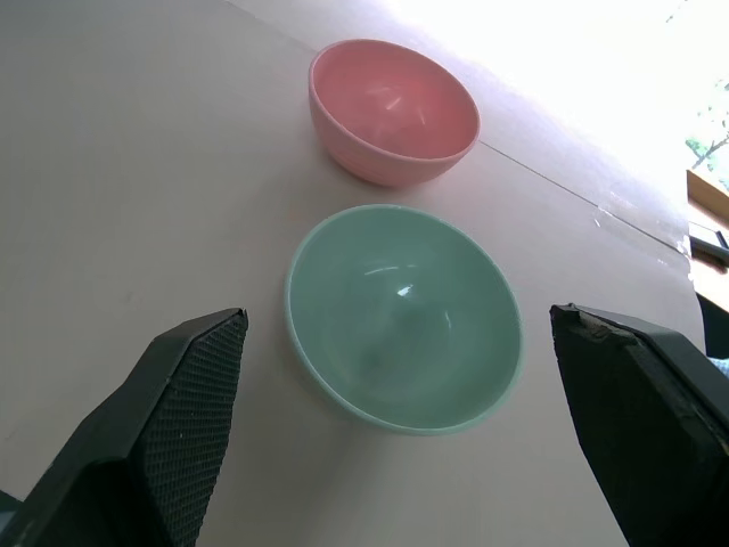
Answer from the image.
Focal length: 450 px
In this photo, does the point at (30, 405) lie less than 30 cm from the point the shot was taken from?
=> yep
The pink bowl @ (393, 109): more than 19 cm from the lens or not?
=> yep
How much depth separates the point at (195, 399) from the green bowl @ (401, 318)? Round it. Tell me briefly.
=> The gap is 19 cm.
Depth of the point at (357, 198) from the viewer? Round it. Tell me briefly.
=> About 32 cm.
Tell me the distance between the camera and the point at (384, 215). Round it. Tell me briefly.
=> Maybe 26 cm.
